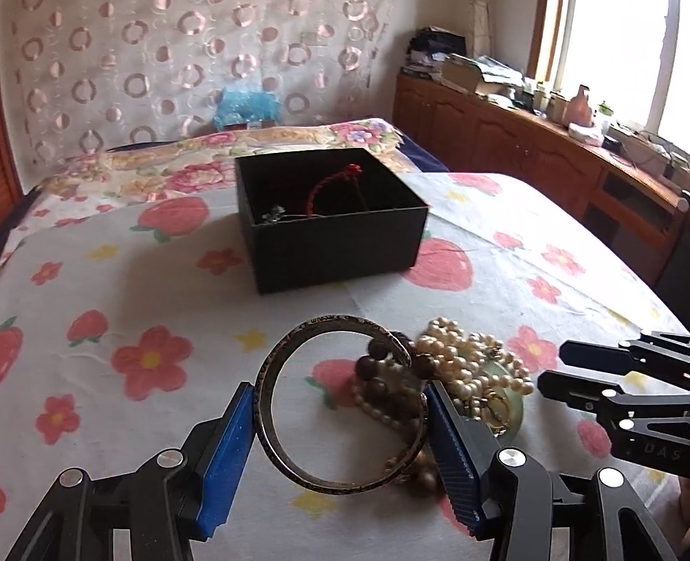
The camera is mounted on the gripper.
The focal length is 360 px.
Q: Is the spot at pixel (216, 157) or is the spot at pixel (482, 102) the farther one from the camera?
A: The spot at pixel (482, 102).
Q: Find the depth of the spot at pixel (256, 173). I need it in mm.
A: Approx. 309 mm.
Q: Estimate how far from the lens the spot at pixel (453, 434) is. I need it in mm.
A: Approx. 85 mm.
Q: How much distance lies between the spot at pixel (216, 157) and the spot at pixel (453, 434), point to point in mm?
A: Approx. 1290 mm.
Q: From the spot at pixel (154, 329), how far is the spot at pixel (482, 102) in mm?
A: Approx. 1784 mm.
Q: Find the depth of the spot at pixel (274, 340). I need it in mm.
A: Approx. 218 mm.
Q: How far is the spot at pixel (242, 67) located from the spot at pixel (256, 173) in mm?
A: Approx. 1899 mm.
Q: What is the distance between the camera and the spot at pixel (242, 67) in mm?
A: Approx. 1740 mm.
